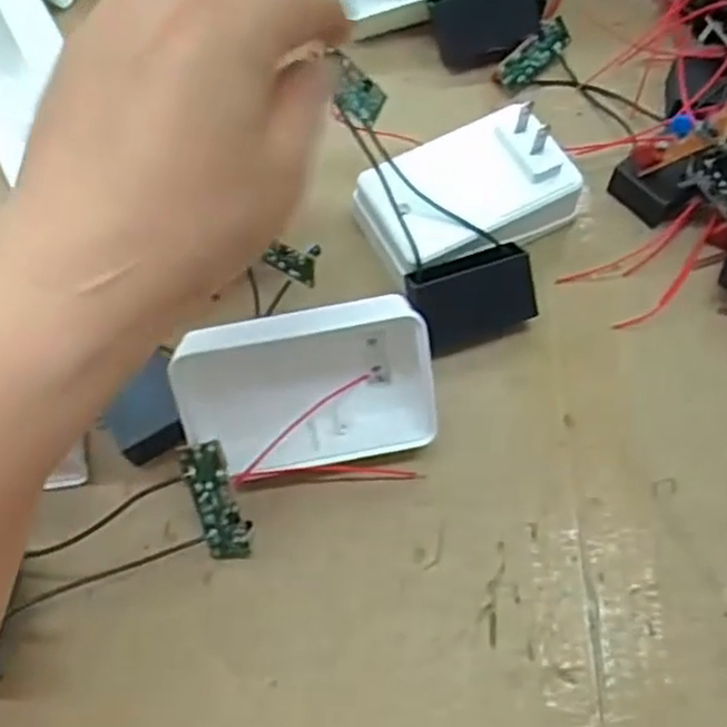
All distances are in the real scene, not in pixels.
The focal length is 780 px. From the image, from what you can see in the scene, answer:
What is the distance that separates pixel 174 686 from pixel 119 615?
0.107 feet

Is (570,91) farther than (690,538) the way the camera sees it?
Yes

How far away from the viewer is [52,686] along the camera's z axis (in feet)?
0.90

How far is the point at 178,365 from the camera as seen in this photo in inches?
10.58

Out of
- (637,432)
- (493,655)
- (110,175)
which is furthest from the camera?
(637,432)

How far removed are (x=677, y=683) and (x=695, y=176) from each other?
0.643 ft

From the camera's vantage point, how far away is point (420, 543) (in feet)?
0.95

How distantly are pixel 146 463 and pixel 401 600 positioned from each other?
0.369ft

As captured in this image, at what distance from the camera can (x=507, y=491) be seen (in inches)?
11.69

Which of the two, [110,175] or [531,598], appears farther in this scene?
[531,598]

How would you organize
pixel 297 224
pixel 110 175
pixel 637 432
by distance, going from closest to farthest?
pixel 110 175
pixel 637 432
pixel 297 224

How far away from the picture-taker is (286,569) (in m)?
0.29

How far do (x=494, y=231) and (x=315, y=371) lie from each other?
9.4 cm

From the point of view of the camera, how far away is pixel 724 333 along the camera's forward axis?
0.32 meters

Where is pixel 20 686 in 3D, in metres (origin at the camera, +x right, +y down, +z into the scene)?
(-0.120, 0.113, 0.272)

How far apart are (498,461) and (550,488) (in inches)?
0.86

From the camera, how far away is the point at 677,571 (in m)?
0.28

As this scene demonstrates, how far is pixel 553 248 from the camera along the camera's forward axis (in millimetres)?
343

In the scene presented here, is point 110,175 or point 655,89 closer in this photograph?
point 110,175

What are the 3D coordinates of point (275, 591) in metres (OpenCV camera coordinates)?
(-0.032, 0.084, 0.285)

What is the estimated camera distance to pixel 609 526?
0.953ft

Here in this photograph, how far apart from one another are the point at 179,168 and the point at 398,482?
0.538ft

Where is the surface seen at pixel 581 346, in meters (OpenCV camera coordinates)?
(0.090, -0.007, 0.320)
